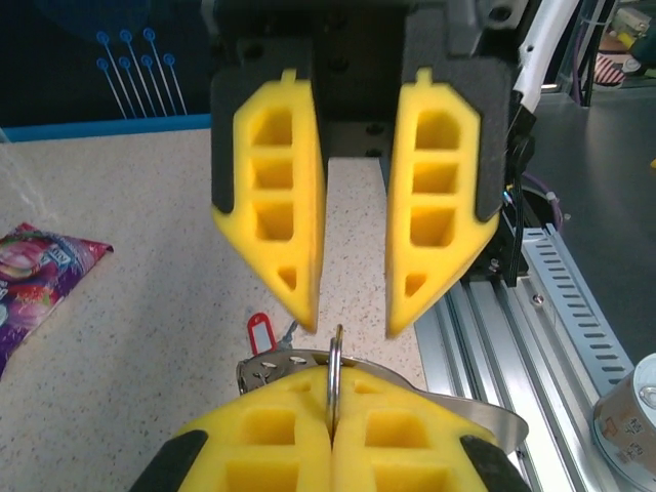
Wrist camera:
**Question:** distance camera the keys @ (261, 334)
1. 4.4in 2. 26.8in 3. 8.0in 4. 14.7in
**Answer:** 4

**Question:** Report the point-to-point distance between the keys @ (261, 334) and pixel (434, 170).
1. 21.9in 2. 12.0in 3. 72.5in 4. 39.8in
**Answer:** 2

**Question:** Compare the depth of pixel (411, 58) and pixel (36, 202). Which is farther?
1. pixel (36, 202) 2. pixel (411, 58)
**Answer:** 1

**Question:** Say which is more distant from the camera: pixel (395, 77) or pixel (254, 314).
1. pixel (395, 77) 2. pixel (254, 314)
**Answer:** 2

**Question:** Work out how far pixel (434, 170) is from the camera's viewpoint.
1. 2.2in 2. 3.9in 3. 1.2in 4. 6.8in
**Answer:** 2

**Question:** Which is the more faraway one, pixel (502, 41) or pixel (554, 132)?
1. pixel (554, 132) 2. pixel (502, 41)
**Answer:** 1

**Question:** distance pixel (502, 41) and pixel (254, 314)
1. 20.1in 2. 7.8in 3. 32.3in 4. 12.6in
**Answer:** 4

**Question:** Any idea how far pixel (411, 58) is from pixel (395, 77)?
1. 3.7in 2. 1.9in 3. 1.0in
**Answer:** 3

